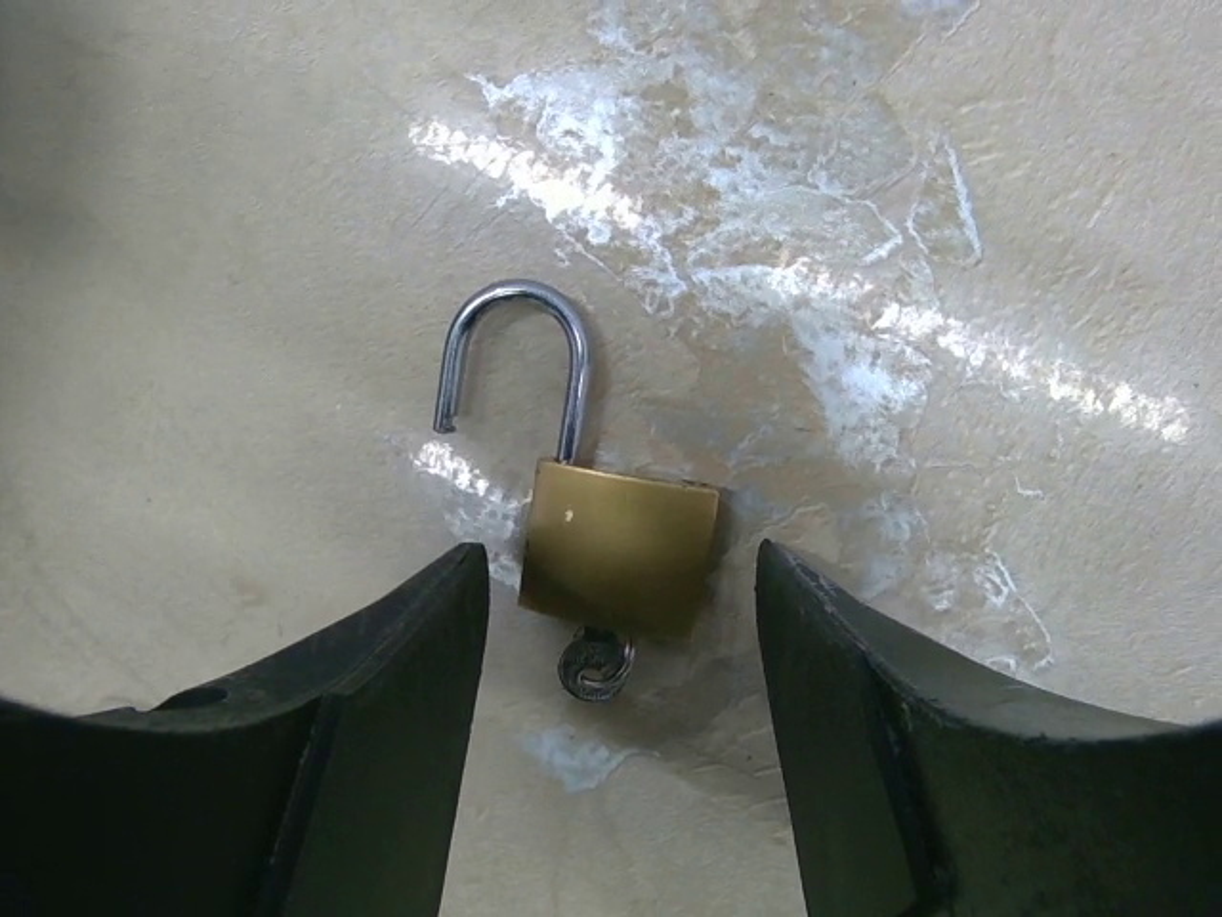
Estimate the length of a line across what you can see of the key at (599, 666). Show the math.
Actual size ≈ 1.5 cm
Edges: (562, 654), (628, 676)
Size in pixels = √((628 - 562)² + (676 - 654)²) = 70 px
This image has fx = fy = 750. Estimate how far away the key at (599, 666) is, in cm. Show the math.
Depth = focal length · actual size / size in pixels = 750 · 1.5 / 70 = 16.1 cm
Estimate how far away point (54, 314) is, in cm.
17.8
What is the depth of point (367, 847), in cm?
8.1
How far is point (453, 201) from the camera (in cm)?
15.6
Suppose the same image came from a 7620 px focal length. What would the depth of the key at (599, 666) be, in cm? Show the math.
Depth = focal length · actual size / size in pixels = 7620 · 1.5 / 70 = 163.3 cm
